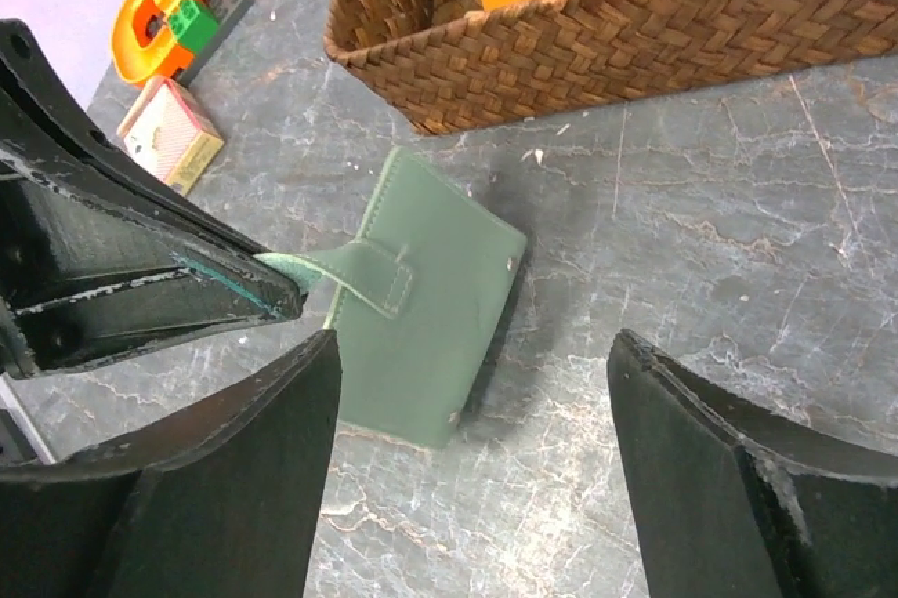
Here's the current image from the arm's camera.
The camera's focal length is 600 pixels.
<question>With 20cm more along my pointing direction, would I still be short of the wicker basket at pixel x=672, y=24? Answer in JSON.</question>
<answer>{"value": false}</answer>
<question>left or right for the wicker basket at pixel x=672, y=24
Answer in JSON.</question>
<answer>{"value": "right"}</answer>
